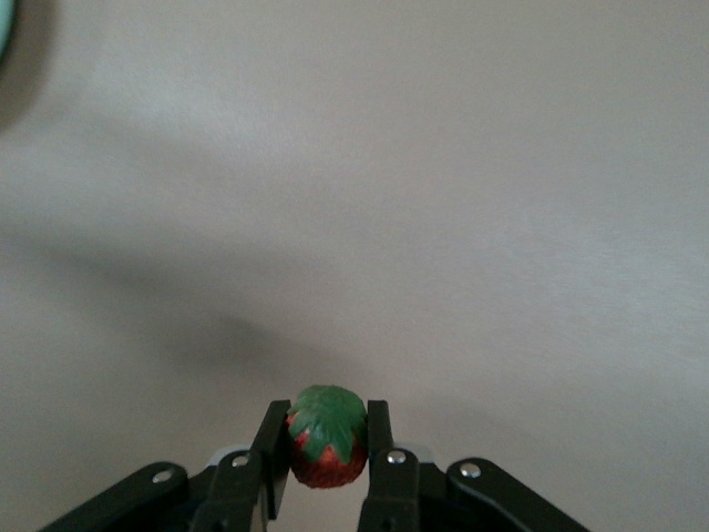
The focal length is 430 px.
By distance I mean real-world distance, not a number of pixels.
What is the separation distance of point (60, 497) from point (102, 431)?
5.3cm

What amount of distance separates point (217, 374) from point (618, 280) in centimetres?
25.3

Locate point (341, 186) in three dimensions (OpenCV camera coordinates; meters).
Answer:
(-0.010, -0.051, 0.268)

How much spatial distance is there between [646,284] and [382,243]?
157 millimetres

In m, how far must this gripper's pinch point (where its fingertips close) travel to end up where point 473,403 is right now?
0.128

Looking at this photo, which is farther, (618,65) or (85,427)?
(85,427)

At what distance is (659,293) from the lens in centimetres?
24.9

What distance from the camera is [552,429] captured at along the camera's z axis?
255 millimetres

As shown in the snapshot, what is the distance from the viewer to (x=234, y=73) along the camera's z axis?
0.275 metres

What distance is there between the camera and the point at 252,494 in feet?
0.331

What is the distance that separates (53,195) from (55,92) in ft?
0.231

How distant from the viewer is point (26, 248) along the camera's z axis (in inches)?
11.39

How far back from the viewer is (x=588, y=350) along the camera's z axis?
0.253 meters

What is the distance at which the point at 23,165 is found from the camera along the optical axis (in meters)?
0.290

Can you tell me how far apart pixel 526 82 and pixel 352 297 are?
16.7 centimetres

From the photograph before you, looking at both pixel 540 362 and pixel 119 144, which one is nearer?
pixel 540 362

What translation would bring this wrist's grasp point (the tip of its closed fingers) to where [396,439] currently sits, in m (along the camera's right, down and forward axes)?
(0.035, 0.046, 0.100)

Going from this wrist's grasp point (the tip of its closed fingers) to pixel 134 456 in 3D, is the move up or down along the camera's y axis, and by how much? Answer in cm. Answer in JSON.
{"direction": "down", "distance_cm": 6.5}

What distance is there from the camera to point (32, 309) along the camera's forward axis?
0.949ft

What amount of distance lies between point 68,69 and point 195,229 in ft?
0.468

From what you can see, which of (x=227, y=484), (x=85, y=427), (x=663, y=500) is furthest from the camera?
(x=85, y=427)

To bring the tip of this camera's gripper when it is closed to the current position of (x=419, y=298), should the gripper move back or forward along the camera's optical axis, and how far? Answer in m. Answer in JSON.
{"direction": "forward", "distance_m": 0.099}

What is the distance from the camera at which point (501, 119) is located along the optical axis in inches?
10.13

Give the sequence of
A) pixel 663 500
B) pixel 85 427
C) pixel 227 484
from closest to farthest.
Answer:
pixel 227 484 < pixel 663 500 < pixel 85 427

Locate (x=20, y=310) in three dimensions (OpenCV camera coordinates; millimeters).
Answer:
(-230, 29, 290)

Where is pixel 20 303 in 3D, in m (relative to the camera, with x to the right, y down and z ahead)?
(-0.230, 0.024, 0.290)

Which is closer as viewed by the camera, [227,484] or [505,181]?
[227,484]
